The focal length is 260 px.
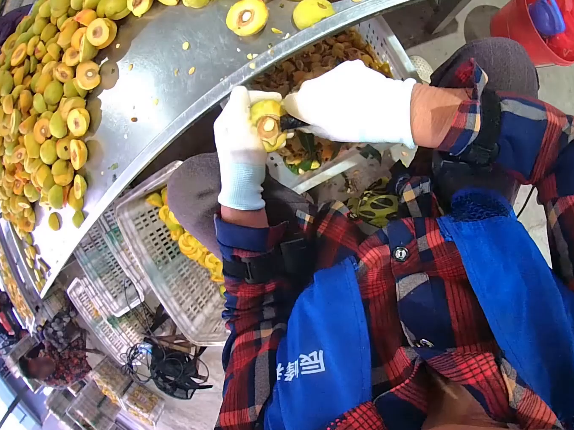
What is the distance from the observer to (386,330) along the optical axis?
0.592 feet

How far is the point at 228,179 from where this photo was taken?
0.283 meters

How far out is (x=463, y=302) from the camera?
148 mm

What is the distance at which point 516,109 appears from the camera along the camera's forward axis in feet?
0.472

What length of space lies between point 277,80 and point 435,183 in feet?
1.581

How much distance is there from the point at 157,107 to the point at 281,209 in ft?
0.963

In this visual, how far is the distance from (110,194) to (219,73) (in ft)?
1.054

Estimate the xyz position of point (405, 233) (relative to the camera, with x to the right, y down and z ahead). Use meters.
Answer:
(0.112, 0.019, 0.230)

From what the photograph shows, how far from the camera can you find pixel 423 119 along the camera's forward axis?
0.194 m

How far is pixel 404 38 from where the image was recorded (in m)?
0.560

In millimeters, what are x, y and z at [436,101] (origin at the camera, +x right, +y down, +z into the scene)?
(129, -101, 186)

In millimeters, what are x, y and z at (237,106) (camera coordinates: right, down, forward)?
(-56, -115, 260)

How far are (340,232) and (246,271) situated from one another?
126 mm

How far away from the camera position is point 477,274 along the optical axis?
0.141 m

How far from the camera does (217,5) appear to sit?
0.312m

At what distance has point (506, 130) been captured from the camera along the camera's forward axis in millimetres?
152
